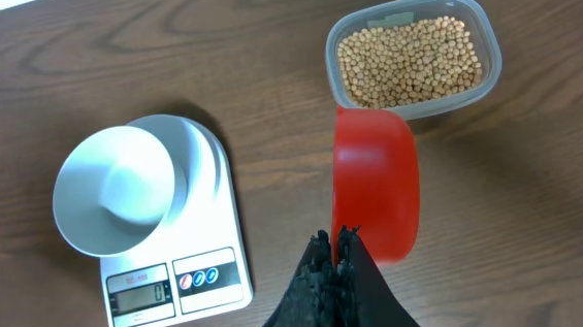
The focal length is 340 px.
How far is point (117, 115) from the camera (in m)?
0.42
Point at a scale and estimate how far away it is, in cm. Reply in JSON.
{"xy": [176, 282], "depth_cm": 34.3}
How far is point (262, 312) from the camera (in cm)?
34.4
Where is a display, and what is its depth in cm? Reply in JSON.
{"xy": [137, 297], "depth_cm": 34.5}
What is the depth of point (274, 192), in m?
0.37
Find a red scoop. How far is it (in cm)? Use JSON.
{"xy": [385, 209], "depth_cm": 10.8}
